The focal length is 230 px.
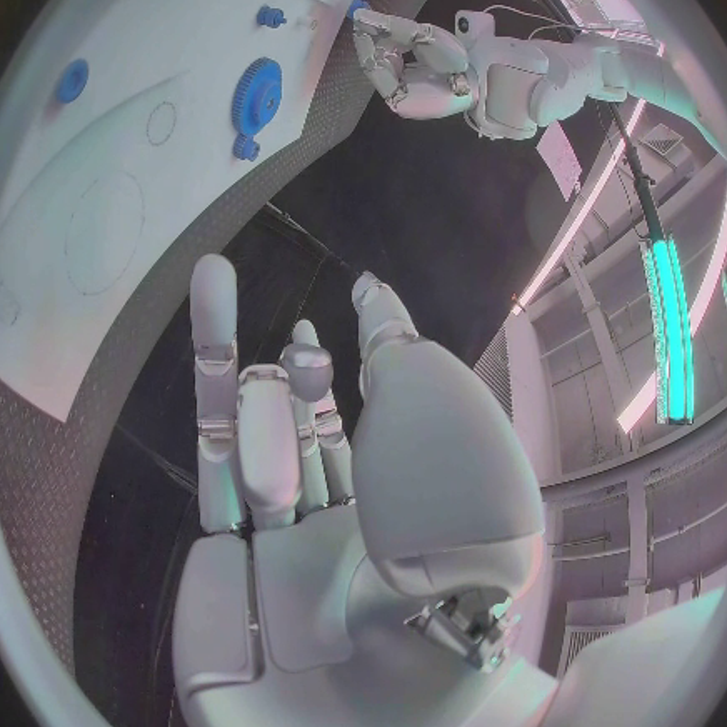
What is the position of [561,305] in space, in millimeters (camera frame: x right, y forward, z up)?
(2599, 2233, 628)

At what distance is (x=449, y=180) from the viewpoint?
752 mm

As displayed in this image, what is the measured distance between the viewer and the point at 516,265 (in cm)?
87.1

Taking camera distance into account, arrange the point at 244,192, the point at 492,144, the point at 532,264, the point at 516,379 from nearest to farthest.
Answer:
the point at 244,192 → the point at 492,144 → the point at 532,264 → the point at 516,379

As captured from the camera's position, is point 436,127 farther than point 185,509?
Yes

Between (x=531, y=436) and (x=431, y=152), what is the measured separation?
2.020m

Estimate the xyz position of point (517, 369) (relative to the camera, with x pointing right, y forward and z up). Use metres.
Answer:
(1.496, 1.872, -0.039)

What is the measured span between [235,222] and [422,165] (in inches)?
31.01

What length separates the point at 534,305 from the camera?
8.590ft

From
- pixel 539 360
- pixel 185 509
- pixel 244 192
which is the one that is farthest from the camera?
pixel 539 360

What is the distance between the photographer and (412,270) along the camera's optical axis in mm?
930

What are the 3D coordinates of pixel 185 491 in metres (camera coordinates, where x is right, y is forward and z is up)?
(-0.545, 0.518, -0.308)

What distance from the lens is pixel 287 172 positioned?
322 mm

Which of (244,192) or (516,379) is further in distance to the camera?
(516,379)

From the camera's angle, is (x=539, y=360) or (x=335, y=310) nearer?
(x=335, y=310)

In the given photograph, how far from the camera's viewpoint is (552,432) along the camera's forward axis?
202.0 cm

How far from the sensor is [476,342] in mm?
1059

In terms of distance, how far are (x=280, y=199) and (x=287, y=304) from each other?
0.377 m

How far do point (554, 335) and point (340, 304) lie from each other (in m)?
2.970

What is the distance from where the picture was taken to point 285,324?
79.2cm

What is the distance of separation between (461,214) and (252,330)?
0.889m

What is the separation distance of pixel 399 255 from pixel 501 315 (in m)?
0.566

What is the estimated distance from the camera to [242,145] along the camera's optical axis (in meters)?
0.154
